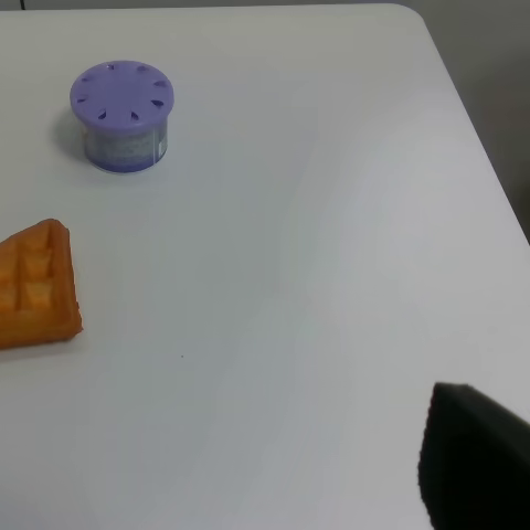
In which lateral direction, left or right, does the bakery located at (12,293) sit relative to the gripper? Should be left.
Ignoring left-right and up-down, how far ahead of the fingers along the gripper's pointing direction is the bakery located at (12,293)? 27.4 centimetres or so.
